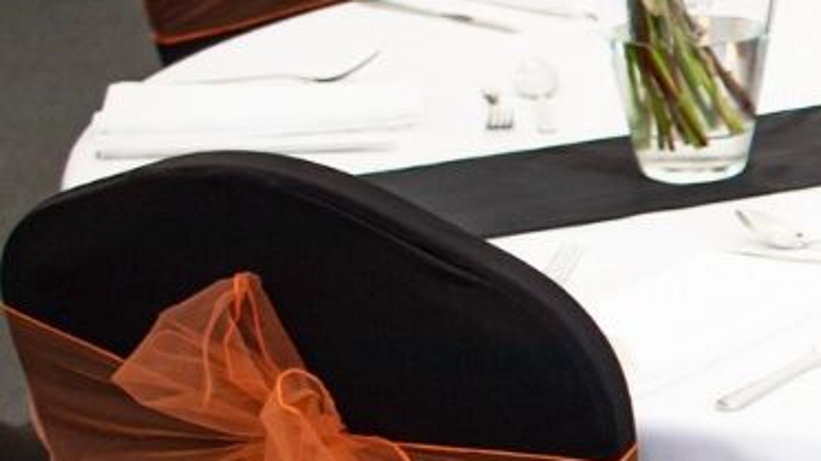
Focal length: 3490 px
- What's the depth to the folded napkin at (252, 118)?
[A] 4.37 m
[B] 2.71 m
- [B]
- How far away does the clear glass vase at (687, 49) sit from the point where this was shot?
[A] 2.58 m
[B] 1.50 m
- [A]
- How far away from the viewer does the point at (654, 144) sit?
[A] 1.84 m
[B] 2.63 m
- [B]
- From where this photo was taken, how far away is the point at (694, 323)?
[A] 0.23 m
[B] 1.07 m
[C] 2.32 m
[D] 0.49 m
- [C]
